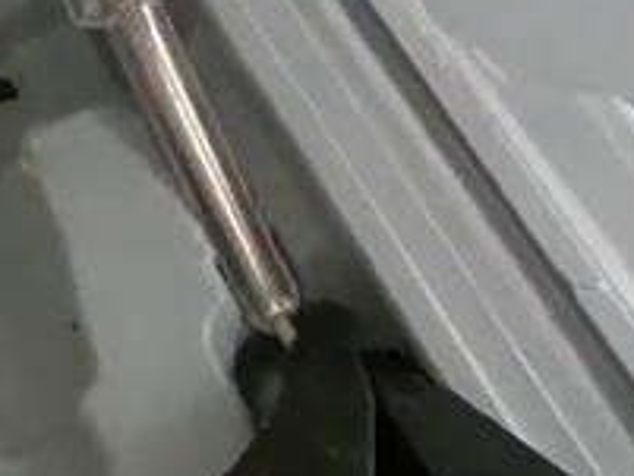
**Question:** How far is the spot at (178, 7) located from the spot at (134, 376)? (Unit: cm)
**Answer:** 4.5 cm

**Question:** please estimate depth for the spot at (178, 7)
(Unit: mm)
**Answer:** 124 mm

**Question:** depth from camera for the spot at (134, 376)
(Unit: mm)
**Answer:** 117 mm

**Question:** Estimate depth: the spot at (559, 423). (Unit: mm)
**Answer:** 107 mm

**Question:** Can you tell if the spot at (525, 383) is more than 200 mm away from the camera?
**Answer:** No

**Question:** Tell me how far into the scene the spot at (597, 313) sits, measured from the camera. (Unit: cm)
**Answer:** 11.1 cm

